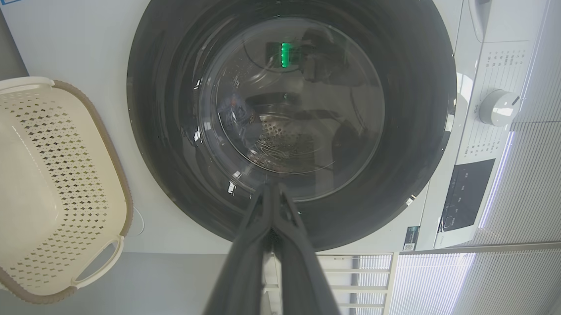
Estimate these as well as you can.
Between the point at column 427, row 266 and the point at column 156, row 45, the object deeper in the scene is the point at column 427, row 266.
Between the point at column 163, row 10 and the point at column 110, row 75, the object deeper in the scene is the point at column 110, row 75.
Between the point at column 482, row 44 and the point at column 115, row 301, the object deeper in the scene is the point at column 115, row 301.
